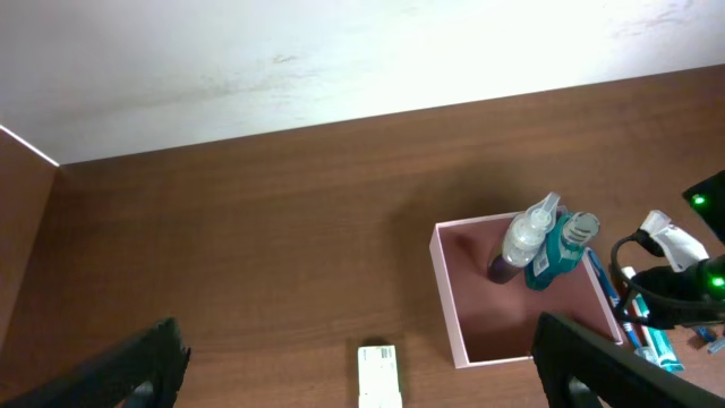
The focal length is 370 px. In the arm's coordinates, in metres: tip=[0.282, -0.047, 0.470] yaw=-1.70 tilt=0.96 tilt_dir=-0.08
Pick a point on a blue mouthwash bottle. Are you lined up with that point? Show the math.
Blue mouthwash bottle: pixel (557, 258)
Going straight down, the gripper lands at: (385, 390)
Error right in the picture ≈ 0.223 m
Error up in the picture ≈ 0.147 m
Picture right, in the arm's axes = (cos(yaw), sin(yaw)) = (cos(-1.70), sin(-1.70)) = (-0.129, -0.992)
Picture up, in the arm's axes = (-sin(yaw), cos(yaw)) = (0.992, -0.129)
Move = error right · picture right + error up · picture up = 0.223 · (-0.129, -0.992) + 0.147 · (0.992, -0.129) = (0.117, -0.240) m
Goal = tip + move = (0.282, -0.047) + (0.117, -0.240) = (0.399, -0.287) m
Distance to move = √(0.117² + (-0.240)²) = 0.267 m
Lined up (within 0.02 m)? 0.267 ≥ 0.02, so no
